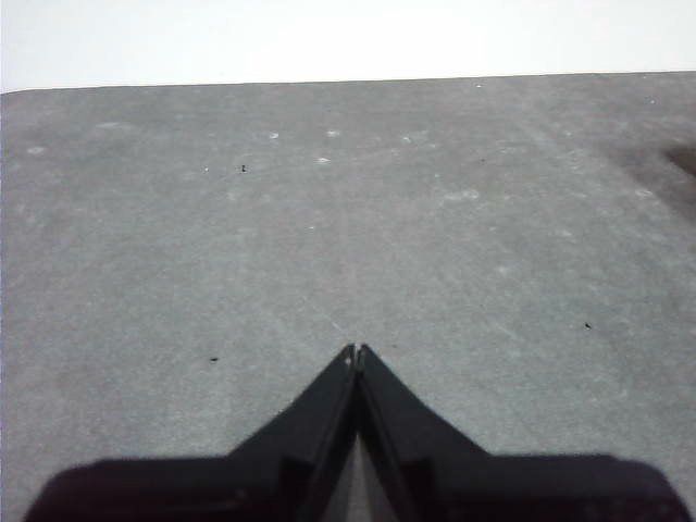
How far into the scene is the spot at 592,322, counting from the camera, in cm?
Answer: Relative to the camera, the spot at 592,322 sits at a depth of 29.9cm.
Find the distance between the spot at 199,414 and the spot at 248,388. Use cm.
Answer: The 3D distance between the spot at 199,414 and the spot at 248,388 comes to 2.6cm.
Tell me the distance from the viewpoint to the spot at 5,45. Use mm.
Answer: Seen from the camera, the spot at 5,45 lies at a depth of 610mm.
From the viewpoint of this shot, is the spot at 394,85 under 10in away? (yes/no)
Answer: no
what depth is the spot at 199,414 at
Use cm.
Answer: The distance from the camera to the spot at 199,414 is 24.0cm.
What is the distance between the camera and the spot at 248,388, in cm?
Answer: The camera is separated from the spot at 248,388 by 25.4cm.
